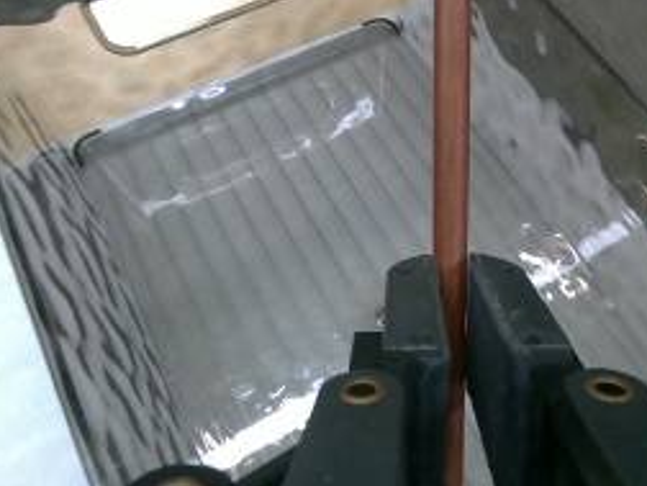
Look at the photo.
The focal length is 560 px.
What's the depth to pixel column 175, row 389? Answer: 19.2 centimetres.
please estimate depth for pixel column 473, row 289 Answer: 9.1 centimetres.
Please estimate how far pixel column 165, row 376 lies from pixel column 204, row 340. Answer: 1.7 centimetres.
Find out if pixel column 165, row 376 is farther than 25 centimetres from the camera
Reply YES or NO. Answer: NO.
